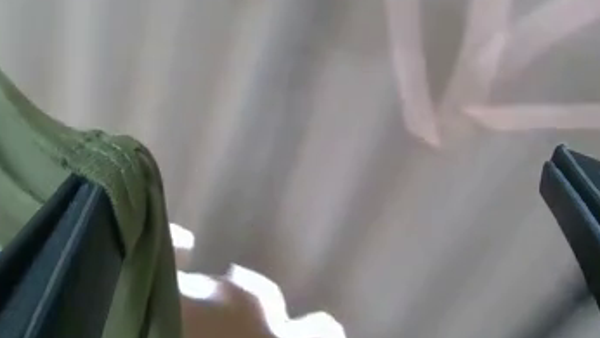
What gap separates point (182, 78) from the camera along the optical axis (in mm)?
1016

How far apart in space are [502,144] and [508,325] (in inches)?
13.01

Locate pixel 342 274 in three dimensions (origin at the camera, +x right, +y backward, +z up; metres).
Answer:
(0.083, -1.065, -0.202)

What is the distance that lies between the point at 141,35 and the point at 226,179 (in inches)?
11.73

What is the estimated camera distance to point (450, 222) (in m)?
0.878

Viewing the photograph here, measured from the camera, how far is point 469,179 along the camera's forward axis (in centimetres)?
83.1

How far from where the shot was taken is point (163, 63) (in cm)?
101.0

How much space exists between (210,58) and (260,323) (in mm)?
573

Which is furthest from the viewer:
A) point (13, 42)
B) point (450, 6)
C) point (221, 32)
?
point (13, 42)

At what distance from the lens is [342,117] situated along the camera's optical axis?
89.5 centimetres

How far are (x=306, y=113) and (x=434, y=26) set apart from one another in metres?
0.267

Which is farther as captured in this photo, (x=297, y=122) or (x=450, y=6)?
(x=297, y=122)

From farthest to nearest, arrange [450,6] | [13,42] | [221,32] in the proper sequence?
[13,42] → [221,32] → [450,6]

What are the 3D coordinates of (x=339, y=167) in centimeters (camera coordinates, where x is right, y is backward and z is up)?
(6.7, -93.5, 0.2)

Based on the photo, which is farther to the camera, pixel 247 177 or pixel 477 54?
pixel 247 177

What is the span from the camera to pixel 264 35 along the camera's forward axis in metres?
0.841

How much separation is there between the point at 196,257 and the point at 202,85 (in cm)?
36.5

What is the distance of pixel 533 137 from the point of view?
0.753m

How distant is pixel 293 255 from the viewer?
1089 mm

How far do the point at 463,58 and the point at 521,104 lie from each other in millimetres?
98

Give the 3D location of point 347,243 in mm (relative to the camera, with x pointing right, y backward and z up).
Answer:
(89, -1020, -136)

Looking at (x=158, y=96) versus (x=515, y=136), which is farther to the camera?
(x=158, y=96)

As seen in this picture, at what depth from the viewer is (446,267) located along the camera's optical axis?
923 millimetres
